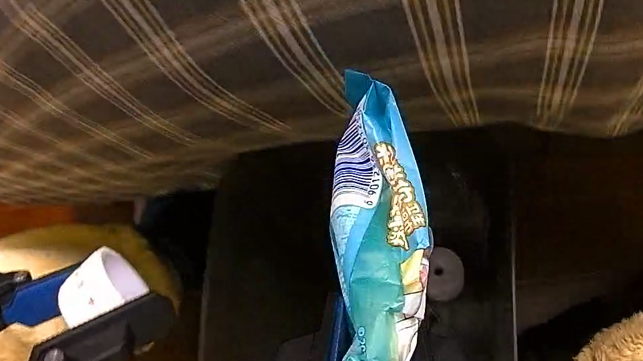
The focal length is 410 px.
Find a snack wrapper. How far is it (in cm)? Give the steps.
Pixel: (380, 235)
Edge pixels: (333, 256), (430, 253)
Size in pixels = sqrt((430 - 333)^2 + (256 - 253)^2) = 97 px
Actual size: about 2.3 cm
Depth = focal length * actual size / size in pixels = 410 * 2.3 / 97 = 9.7 cm
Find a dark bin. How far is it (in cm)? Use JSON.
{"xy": [259, 249], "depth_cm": 25.7}
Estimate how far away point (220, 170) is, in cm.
27.0
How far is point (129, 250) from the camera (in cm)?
36.1
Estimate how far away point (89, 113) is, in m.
0.146
